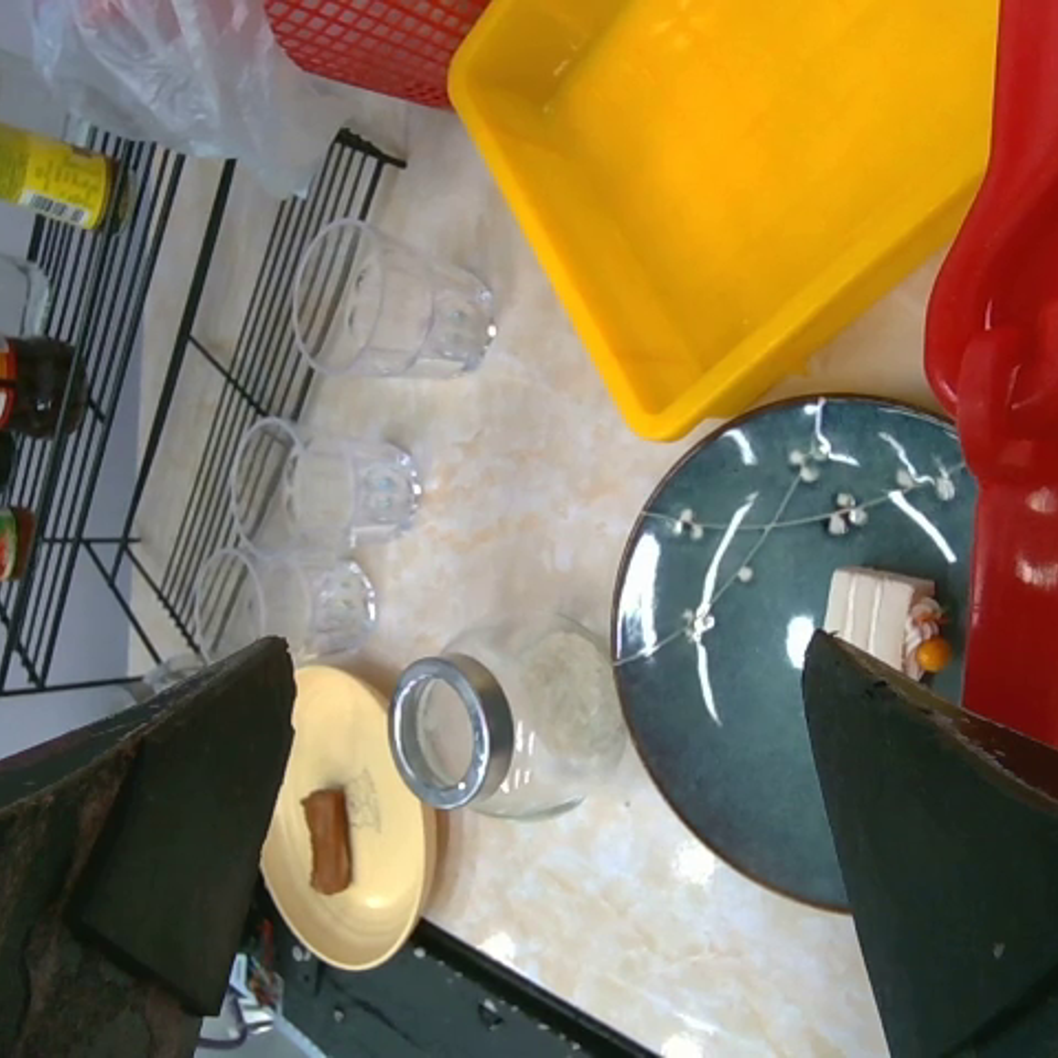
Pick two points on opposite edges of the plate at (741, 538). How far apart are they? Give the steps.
Actual size ≈ 20.8 cm
Edges: (769, 883), (807, 400)
Size in the image = √((807 − 769)² + (883 − 400)²) = 484 px
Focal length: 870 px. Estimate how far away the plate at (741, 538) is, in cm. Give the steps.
Distance from the camera = focal length × actual size / size in the image = 870 × 20.8 / 484 = 37.4 cm
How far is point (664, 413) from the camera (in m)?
0.364
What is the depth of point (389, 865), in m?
0.569
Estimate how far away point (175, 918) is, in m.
0.101
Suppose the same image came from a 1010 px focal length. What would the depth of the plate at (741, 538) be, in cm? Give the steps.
Distance from the camera = focal length × actual size / size in the image = 1010 × 20.8 / 484 = 43.4 cm
